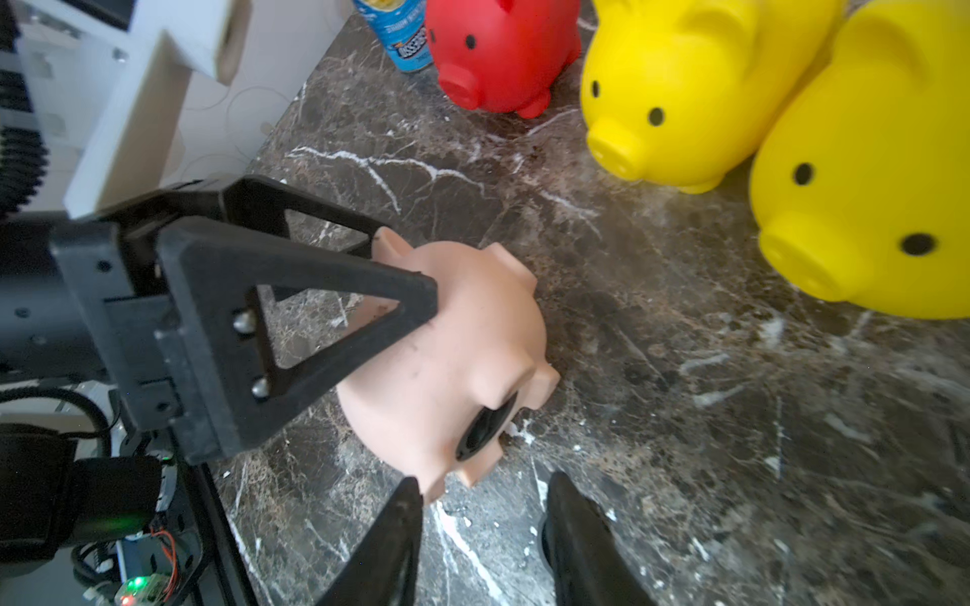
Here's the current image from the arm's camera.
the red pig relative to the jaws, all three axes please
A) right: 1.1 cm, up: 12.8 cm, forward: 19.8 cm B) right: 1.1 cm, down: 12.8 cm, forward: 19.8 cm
A) right: 1.1 cm, up: 12.8 cm, forward: 19.8 cm

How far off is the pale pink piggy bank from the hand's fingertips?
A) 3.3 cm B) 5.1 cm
B) 5.1 cm

